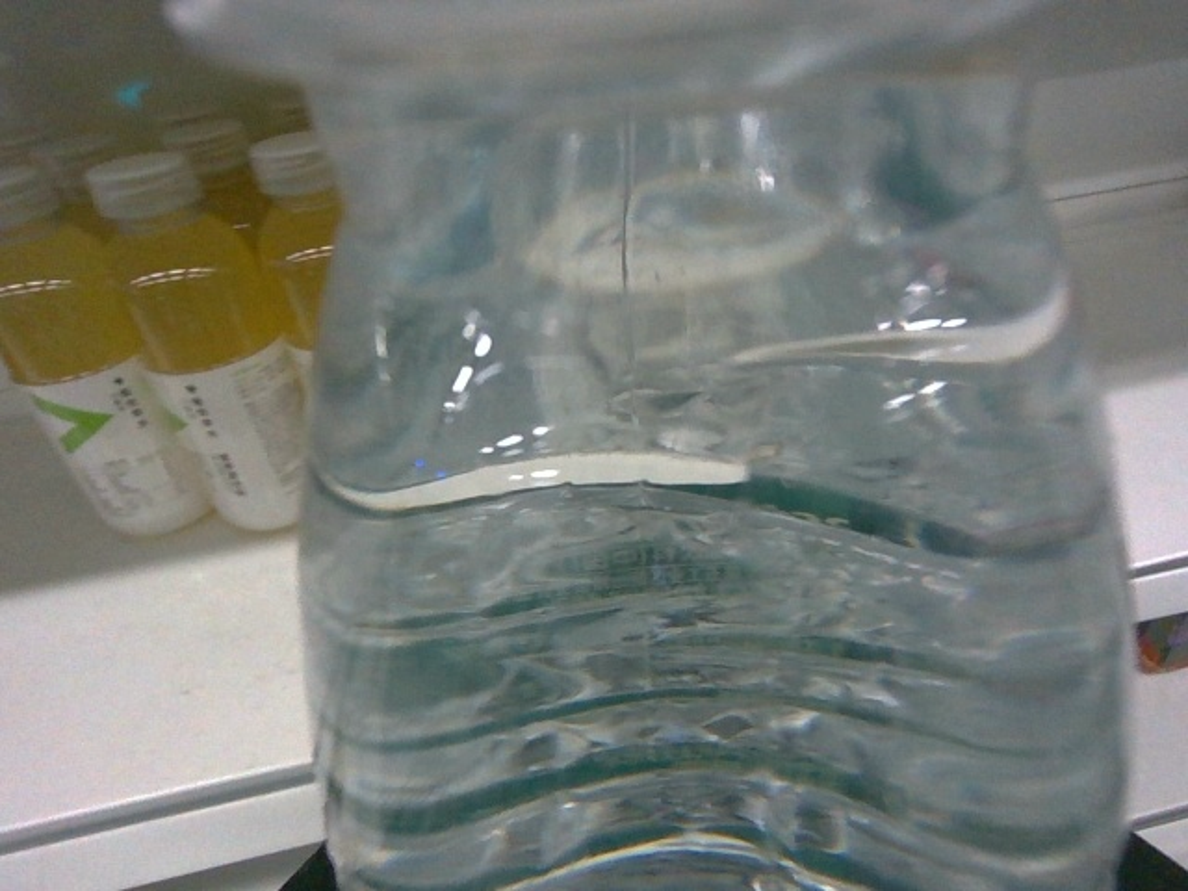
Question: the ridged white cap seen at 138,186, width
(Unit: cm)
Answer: Around 2.5 cm.

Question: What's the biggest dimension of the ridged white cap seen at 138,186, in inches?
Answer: Around 1.6 in.

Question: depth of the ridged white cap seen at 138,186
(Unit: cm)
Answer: Around 30.2 cm.

